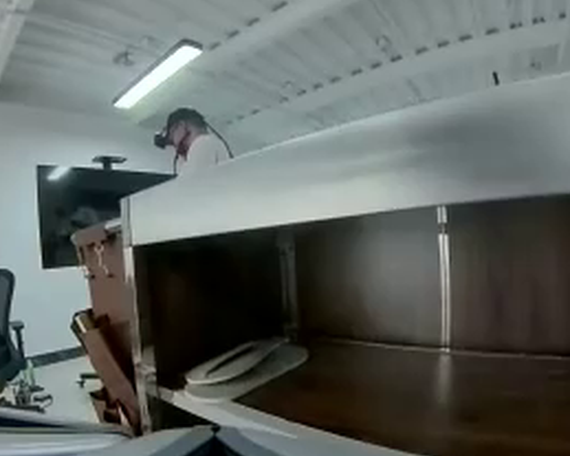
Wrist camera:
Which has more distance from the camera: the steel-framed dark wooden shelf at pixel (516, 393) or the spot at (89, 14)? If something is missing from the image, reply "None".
The spot at (89, 14).
